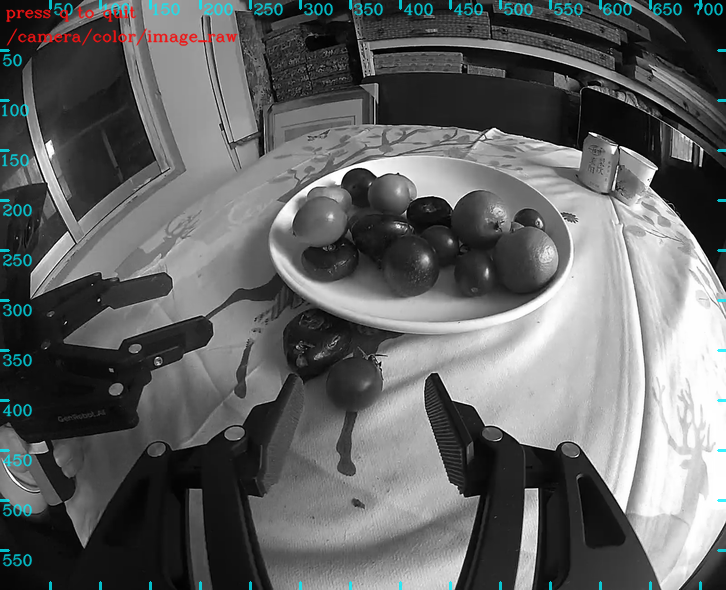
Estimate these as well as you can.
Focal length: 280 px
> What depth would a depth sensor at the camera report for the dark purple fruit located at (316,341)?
About 158 mm from the camera.
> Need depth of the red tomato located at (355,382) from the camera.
The red tomato located at (355,382) sits about 138 mm away.
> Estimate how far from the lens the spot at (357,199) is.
264 mm.
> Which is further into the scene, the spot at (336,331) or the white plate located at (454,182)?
The farther one is the white plate located at (454,182).
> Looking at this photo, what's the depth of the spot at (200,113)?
Roughly 930 mm.
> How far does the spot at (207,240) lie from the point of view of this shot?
Depth: 304 mm.
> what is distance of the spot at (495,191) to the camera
Estimated at 258 mm.
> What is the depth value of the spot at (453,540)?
I'd estimate 91 mm.
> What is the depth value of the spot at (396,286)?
180 mm from the camera.
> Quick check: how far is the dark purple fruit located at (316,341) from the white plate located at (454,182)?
roughly 243 mm
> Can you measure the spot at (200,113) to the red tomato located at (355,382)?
It's about 1495 mm.
